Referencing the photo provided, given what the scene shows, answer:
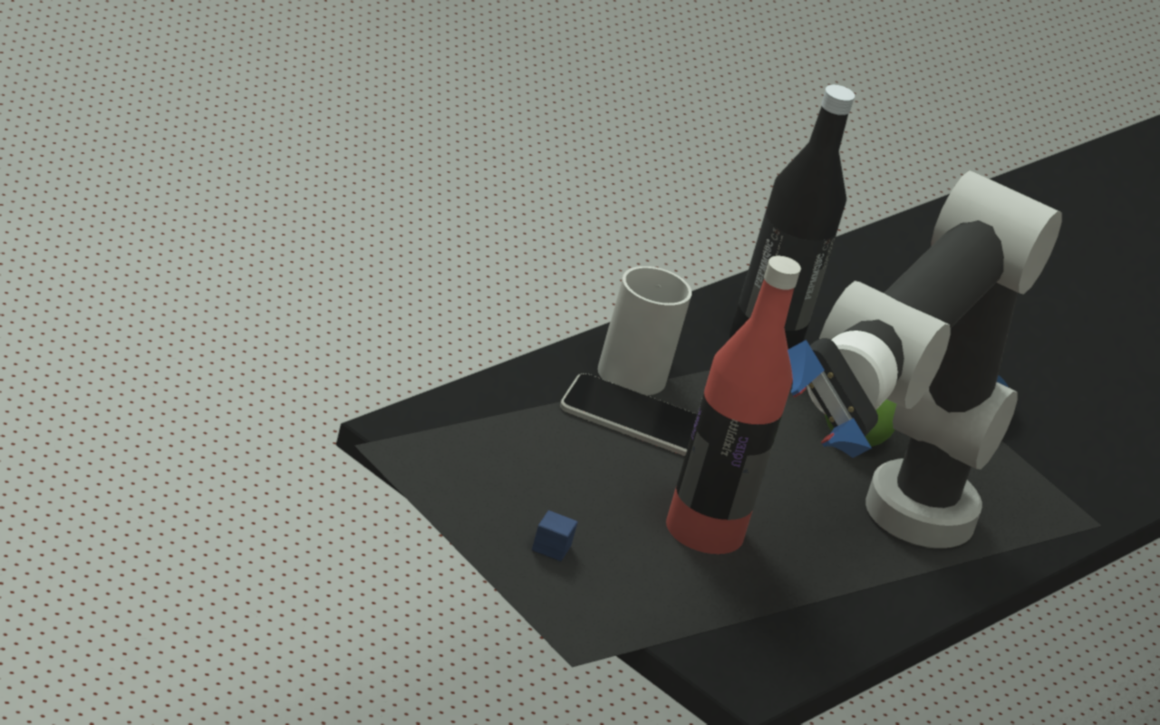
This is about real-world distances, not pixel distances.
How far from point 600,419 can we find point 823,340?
1.670 feet

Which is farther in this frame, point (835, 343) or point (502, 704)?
point (502, 704)

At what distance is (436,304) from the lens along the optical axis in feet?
16.437

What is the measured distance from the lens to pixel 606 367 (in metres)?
3.753

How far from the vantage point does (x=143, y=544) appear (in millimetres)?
4402

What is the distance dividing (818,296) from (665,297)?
0.293m

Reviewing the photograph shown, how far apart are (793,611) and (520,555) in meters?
0.261

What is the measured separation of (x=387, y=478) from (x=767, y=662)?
0.404 m

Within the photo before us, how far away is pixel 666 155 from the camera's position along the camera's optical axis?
5.513m

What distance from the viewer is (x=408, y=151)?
17.532ft

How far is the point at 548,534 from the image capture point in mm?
3464

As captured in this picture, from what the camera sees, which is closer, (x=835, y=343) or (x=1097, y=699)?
(x=835, y=343)

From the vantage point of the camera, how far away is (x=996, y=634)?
4.651 metres

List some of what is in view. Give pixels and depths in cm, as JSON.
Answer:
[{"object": "cube", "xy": [555, 536], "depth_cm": 346.3}]

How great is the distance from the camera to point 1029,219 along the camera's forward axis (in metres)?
3.400

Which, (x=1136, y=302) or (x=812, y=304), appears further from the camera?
(x=1136, y=302)

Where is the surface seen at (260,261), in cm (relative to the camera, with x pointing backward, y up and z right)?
(-499.9, 13.5, -42.6)

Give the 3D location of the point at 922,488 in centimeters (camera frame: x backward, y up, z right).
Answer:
(-362.6, -12.2, 33.1)
